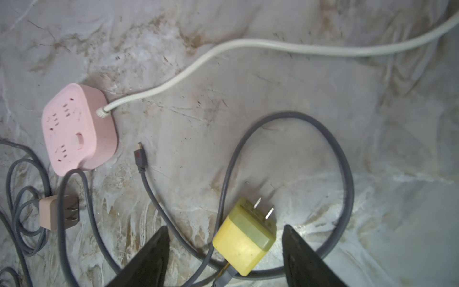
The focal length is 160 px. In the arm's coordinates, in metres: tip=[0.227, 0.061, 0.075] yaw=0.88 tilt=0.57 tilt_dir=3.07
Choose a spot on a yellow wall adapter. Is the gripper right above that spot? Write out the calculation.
Yellow wall adapter: at (244, 238)
Going straight down, the gripper lands at: (247, 202)
Gap right in the image ~ 0.000 m
Gap up in the image ~ -0.026 m
Image right, in the arm's axes = (cos(yaw), sin(yaw)) = (cos(0.88), sin(0.88)) = (0.637, 0.771)
Image up, in the arm's axes = (-sin(yaw), cos(yaw)) = (-0.771, 0.637)
Move = gap right * image right + gap up * image up = 0.000 * (0.637, 0.771) + (-0.026) * (-0.771, 0.637) = (0.020, -0.017) m
Goal = tip + move = (0.227, 0.061) + (0.020, -0.017) = (0.247, 0.044) m
Length of the move = sqrt(0.020**2 + (-0.017)**2) = 0.026 m
Lined up (within 0.02 m)? 0.026 >= 0.02, so no
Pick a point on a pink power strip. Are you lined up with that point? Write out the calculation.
Pink power strip: at (77, 129)
Going straight down, the gripper lands at: (247, 202)
Gap right in the image ~ -0.206 m
Gap up in the image ~ 0.064 m
Image right, in the arm's axes = (cos(yaw), sin(yaw)) = (cos(0.88), sin(0.88)) = (0.637, 0.771)
Image up, in the arm's axes = (-sin(yaw), cos(yaw)) = (-0.771, 0.637)
Move = gap right * image right + gap up * image up = -0.206 * (0.637, 0.771) + 0.064 * (-0.771, 0.637) = (-0.181, -0.118) m
Goal = tip + move = (0.227, 0.061) + (-0.181, -0.118) = (0.046, -0.057) m
Length of the move = sqrt((-0.181)**2 + (-0.118)**2) = 0.216 m
Lined up (within 0.02 m)? 0.216 >= 0.02, so no
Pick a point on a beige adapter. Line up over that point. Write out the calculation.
Beige adapter: at (50, 212)
Going straight down, the gripper lands at: (247, 202)
Gap right in the image ~ -0.269 m
Gap up in the image ~ -0.042 m
Image right, in the arm's axes = (cos(yaw), sin(yaw)) = (cos(0.88), sin(0.88)) = (0.637, 0.771)
Image up, in the arm's axes = (-sin(yaw), cos(yaw)) = (-0.771, 0.637)
Move = gap right * image right + gap up * image up = -0.269 * (0.637, 0.771) + (-0.042) * (-0.771, 0.637) = (-0.139, -0.234) m
Goal = tip + move = (0.227, 0.061) + (-0.139, -0.234) = (0.088, -0.173) m
Length of the move = sqrt((-0.139)**2 + (-0.234)**2) = 0.272 m
Lined up already (within 0.02 m)? 0.272 >= 0.02, so no
